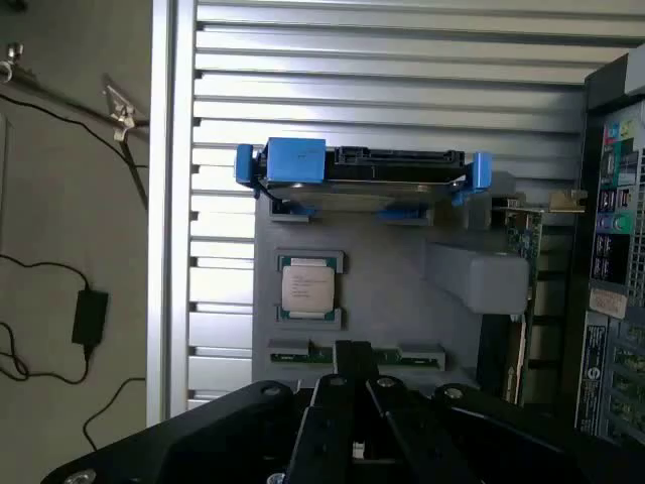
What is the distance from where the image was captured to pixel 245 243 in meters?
0.346

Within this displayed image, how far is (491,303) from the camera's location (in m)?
0.197

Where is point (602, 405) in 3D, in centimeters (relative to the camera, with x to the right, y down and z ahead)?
(23.2, 13.1, 32.4)

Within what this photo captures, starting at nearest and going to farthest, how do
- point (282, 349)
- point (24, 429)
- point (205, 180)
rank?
1. point (282, 349)
2. point (205, 180)
3. point (24, 429)

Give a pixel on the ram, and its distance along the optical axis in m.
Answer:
(389,356), 0.329 m

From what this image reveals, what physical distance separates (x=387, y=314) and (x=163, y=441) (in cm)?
27.3

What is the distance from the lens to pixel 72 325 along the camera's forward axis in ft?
4.128

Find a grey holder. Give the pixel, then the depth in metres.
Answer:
(403, 304), 0.338 metres

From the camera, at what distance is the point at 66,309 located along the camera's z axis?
1255mm

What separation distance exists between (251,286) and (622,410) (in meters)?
0.312

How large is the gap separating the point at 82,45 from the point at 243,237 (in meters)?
1.270

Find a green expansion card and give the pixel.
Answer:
[524,253]

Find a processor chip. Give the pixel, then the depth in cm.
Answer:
[309, 287], 32.4 cm

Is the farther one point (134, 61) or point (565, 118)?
point (134, 61)

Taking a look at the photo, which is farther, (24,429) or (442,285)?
(24,429)

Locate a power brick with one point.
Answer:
(89, 316)

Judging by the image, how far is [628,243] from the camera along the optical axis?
0.926 ft

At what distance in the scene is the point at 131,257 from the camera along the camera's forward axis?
1.237 m

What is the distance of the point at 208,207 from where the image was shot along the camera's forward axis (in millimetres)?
346

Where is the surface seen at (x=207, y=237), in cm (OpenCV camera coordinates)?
(-10.1, -0.8, 34.9)

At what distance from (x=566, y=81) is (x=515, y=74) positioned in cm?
4.3

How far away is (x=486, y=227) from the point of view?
308 millimetres
